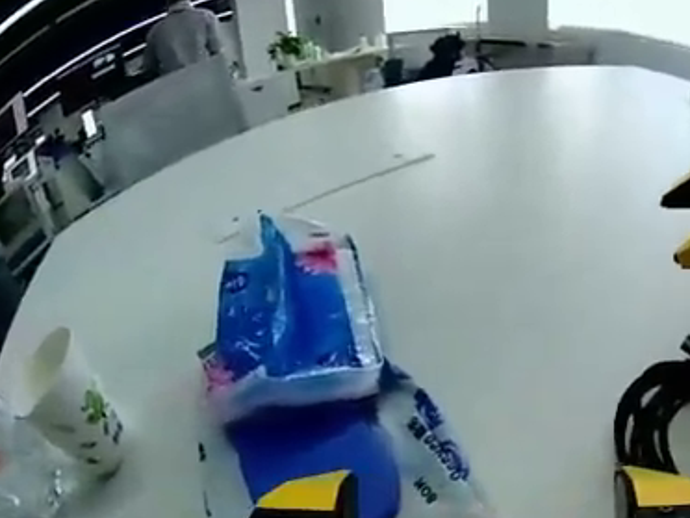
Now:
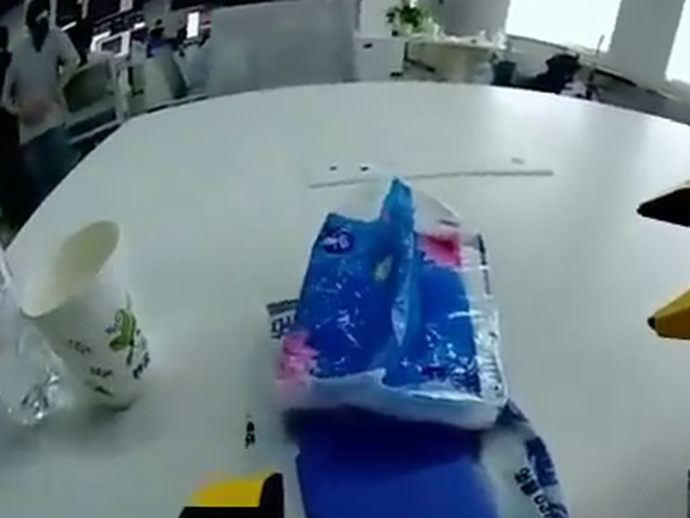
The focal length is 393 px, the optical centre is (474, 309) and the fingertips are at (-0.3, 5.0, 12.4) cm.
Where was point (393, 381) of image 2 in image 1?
[279, 372]
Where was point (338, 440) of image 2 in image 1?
[264, 437]
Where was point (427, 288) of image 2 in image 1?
[308, 295]
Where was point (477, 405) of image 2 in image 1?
[359, 374]
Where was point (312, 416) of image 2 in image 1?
[241, 425]
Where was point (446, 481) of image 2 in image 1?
[351, 445]
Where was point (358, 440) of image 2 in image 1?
[278, 432]
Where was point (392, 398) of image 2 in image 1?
[286, 388]
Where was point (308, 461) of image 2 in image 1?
[247, 461]
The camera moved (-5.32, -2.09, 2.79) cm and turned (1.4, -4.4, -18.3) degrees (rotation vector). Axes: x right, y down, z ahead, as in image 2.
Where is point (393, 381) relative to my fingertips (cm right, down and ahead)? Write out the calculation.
Match in image 1: (279, 372)
Lens distortion: too large to triangulate
Depth ≈ 14.5 cm
Right of the camera = (x − centre x) × depth ÷ focal length = (393 − 474) × 14.5 ÷ 393 = -3.0 cm
Down from the camera = (y − centre y) × depth ÷ focal length = (381 − 309) × 14.5 ÷ 393 = 2.7 cm
From the fingertips = (right, down, depth) − fingertips = (-3.0, 2.7, 14.5) − (-0.3, 5.0, 12.4) = (-2.7, -2.3, 2.1) cm
Would closing now pinch that exact spot? no
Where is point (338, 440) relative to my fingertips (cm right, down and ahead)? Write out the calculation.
Match in image 1: (264, 437)
Lens distortion: too large to triangulate
Depth ≈ 15.4 cm
Right of the camera ≈ -5.8 cm
Down from the camera ≈ 5.6 cm
From the fingertips = (right, down, depth) − fingertips = (-5.8, 5.6, 15.4) − (-0.3, 5.0, 12.4) = (-5.5, 0.6, 3.0) cm
Would closing now pinch that exact spot? no
